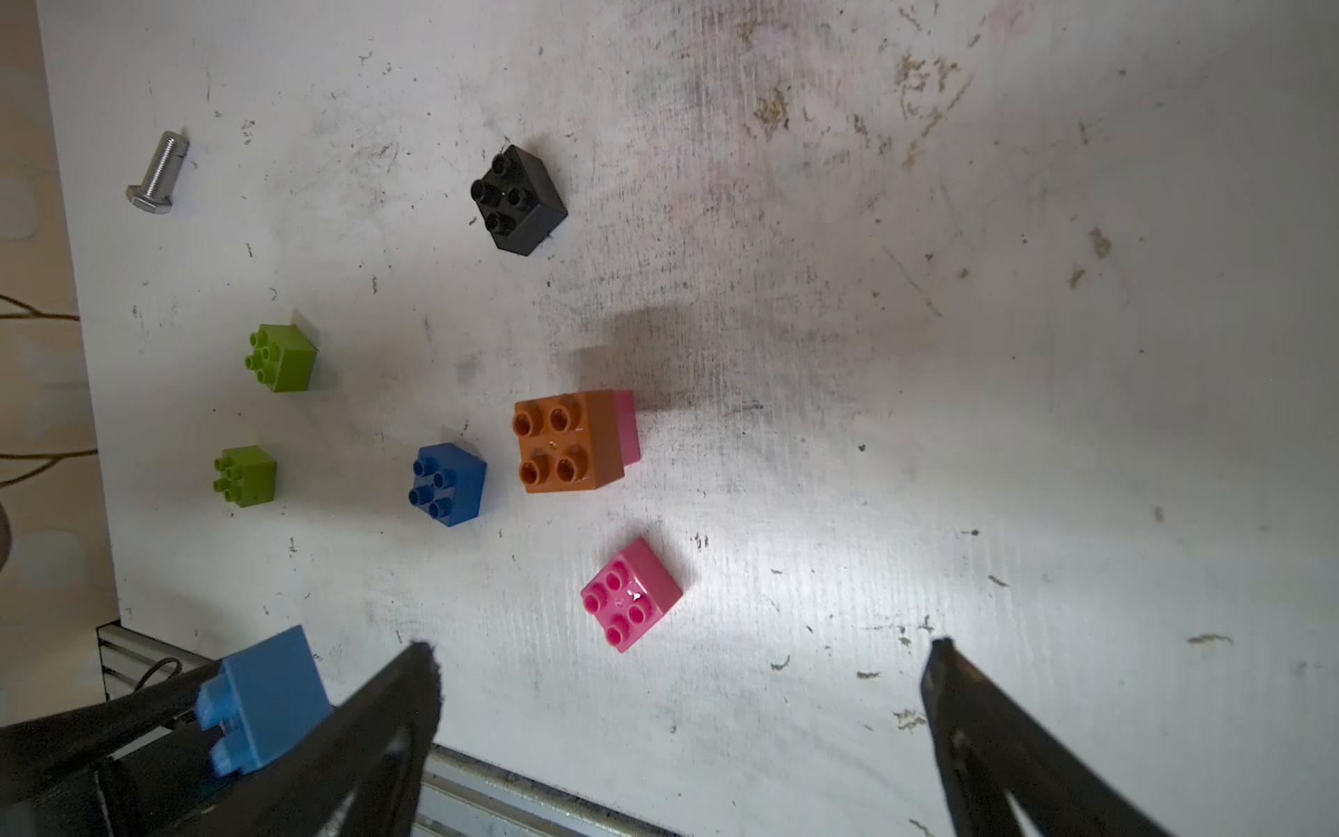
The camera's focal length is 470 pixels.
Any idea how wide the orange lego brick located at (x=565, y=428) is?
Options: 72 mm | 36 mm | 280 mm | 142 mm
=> 36 mm
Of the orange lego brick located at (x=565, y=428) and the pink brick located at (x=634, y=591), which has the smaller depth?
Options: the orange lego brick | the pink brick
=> the orange lego brick
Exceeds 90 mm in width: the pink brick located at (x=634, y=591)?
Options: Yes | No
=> No
